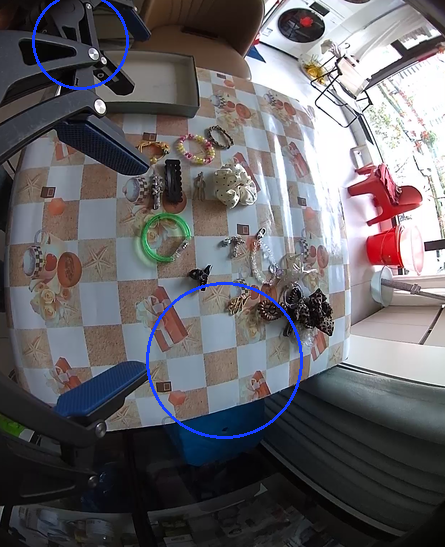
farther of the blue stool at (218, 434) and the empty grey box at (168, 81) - the blue stool
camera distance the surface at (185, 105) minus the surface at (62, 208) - 5.5 centimeters
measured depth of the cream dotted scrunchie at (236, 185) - 35.2 centimeters
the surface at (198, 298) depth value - 36.5 centimeters
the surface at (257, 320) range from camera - 41.0 centimeters
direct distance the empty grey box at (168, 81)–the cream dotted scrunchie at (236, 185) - 31.3 centimeters
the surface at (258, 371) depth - 40.8 centimeters
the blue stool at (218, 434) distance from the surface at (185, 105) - 80.2 centimeters
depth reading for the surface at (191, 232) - 36.4 centimeters
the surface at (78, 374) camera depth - 27.1 centimeters
